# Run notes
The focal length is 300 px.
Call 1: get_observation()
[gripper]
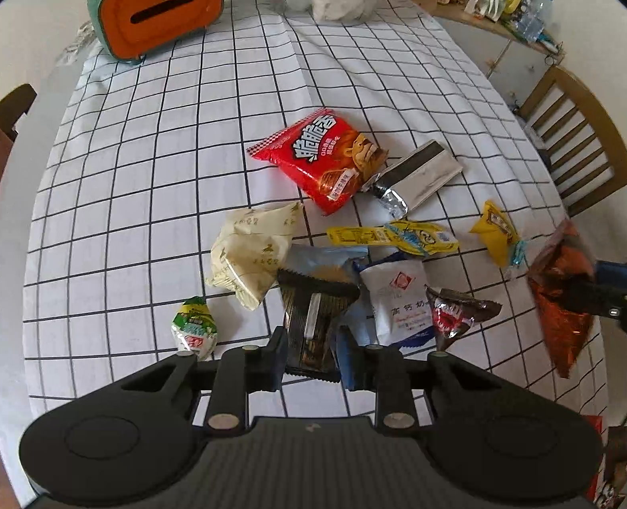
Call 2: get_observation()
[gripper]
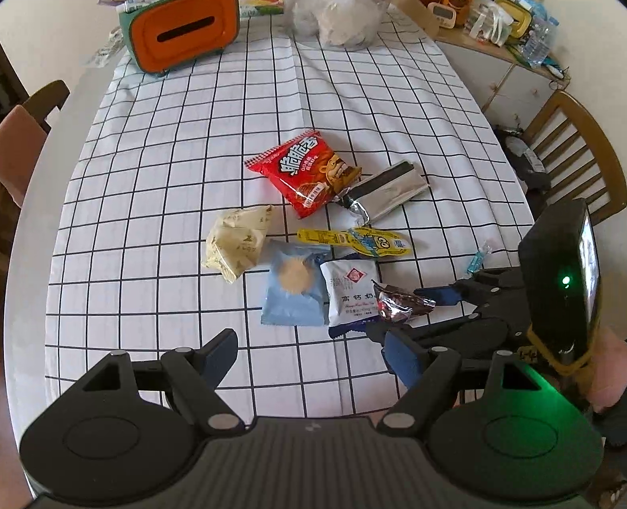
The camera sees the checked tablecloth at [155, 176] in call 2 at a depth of 32.9 centimetres.
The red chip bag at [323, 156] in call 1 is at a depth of 25.1 centimetres.
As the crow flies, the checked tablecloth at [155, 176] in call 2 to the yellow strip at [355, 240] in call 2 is 25.7 centimetres.
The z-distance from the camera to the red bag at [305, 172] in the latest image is 31.6 centimetres.
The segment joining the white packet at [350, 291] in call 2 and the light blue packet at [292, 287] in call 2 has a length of 5.5 centimetres.
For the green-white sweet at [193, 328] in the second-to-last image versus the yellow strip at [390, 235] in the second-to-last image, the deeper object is the yellow strip.
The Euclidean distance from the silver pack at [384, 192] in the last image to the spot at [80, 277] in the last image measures 37.2 centimetres.
